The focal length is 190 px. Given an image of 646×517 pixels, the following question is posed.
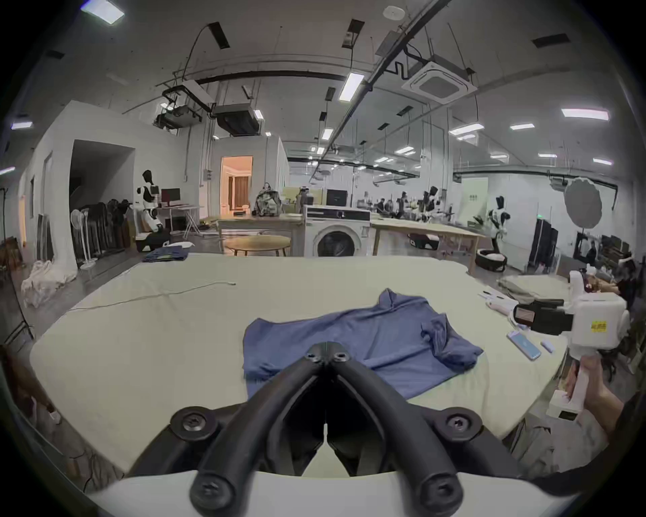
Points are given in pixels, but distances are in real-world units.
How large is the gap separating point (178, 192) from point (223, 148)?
222.8 centimetres

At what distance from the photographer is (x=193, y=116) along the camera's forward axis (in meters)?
3.657

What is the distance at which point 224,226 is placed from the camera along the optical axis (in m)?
1.655

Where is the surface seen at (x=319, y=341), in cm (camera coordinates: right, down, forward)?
(-0.9, 21.4, 47.1)

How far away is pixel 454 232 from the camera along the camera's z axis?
185.3 centimetres

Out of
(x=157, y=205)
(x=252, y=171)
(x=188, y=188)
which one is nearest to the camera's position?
(x=157, y=205)

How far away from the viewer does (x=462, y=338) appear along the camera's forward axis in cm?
44.0

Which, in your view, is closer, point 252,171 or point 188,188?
point 188,188

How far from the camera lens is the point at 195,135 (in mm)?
4365

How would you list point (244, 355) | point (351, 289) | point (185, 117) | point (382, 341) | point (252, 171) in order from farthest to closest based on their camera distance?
1. point (252, 171)
2. point (185, 117)
3. point (351, 289)
4. point (382, 341)
5. point (244, 355)

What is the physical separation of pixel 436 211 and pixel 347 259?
398.1 cm

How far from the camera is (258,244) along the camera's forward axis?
1.865m

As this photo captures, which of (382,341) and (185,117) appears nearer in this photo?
(382,341)

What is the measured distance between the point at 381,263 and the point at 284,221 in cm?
96.0

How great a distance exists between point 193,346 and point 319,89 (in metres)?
8.129

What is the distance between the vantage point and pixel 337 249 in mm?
1781

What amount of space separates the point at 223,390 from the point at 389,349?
0.405 meters

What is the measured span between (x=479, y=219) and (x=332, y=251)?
11.549ft

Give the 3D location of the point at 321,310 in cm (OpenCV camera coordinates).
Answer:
(-0.7, 16.9, 61.8)

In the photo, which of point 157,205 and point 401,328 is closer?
point 401,328

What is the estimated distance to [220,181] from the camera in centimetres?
556.6

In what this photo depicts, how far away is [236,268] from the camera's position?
0.889m

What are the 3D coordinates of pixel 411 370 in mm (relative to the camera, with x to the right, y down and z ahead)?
(208, 265, 374)
